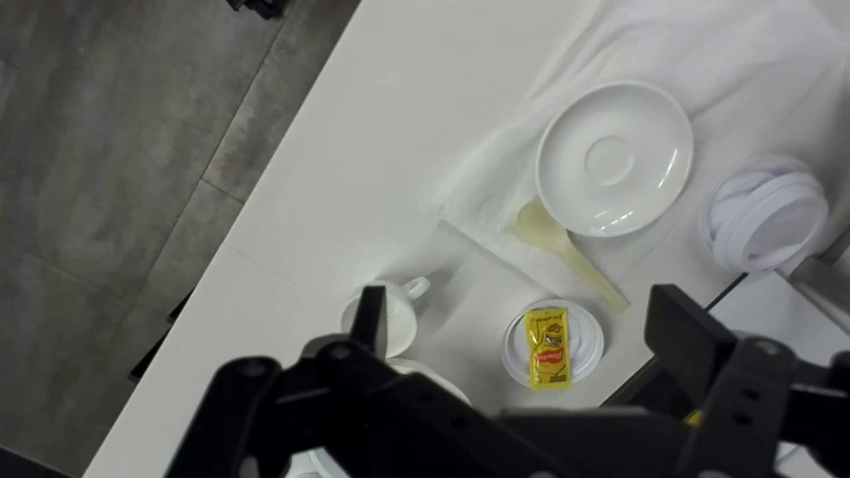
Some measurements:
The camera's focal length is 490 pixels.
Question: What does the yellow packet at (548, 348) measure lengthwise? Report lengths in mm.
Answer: Roughly 75 mm.

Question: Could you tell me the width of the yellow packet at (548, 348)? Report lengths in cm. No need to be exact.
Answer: Roughly 4 cm.

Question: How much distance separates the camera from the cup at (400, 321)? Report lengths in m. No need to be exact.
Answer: Roughly 0.41 m.

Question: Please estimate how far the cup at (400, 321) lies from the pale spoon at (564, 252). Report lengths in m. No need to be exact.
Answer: Roughly 0.15 m.

